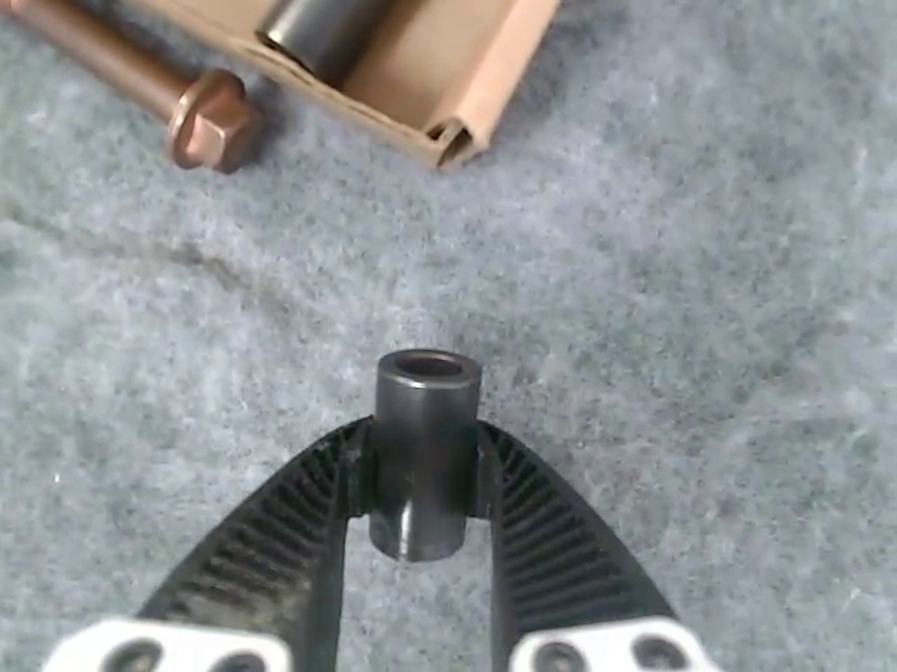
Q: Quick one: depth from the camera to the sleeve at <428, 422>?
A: 11.1 cm
